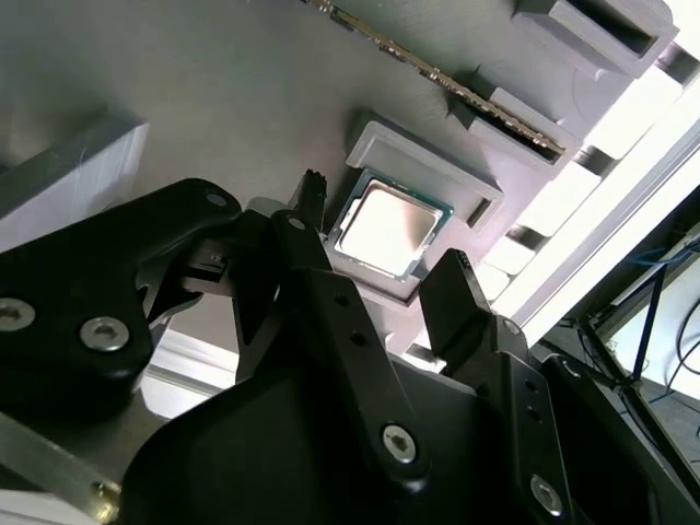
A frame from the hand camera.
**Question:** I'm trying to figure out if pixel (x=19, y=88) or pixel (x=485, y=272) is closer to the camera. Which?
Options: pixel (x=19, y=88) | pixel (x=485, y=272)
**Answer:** pixel (x=19, y=88)

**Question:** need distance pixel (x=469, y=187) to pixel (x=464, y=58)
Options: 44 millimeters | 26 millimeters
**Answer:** 44 millimeters

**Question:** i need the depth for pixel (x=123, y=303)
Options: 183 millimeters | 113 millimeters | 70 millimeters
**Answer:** 70 millimeters

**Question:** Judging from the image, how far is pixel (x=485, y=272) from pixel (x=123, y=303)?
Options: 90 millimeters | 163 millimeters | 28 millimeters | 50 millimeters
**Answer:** 163 millimeters

